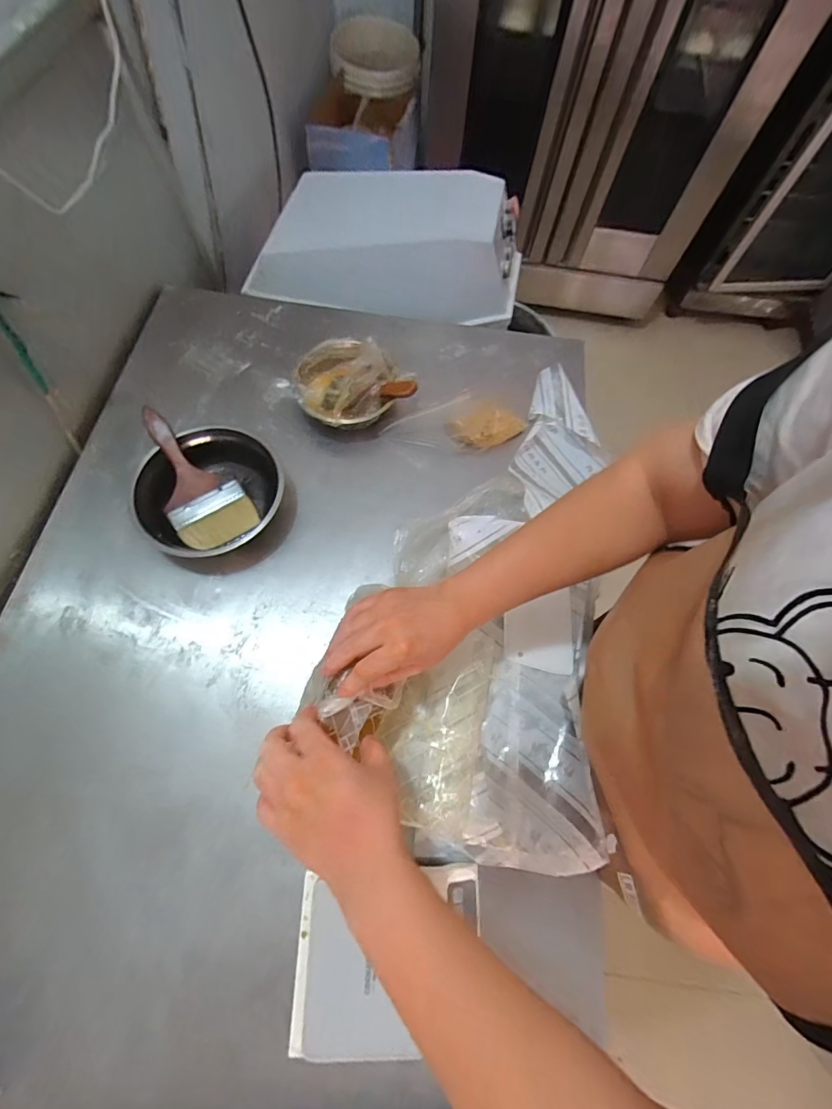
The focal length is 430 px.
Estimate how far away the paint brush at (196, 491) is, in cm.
59.7
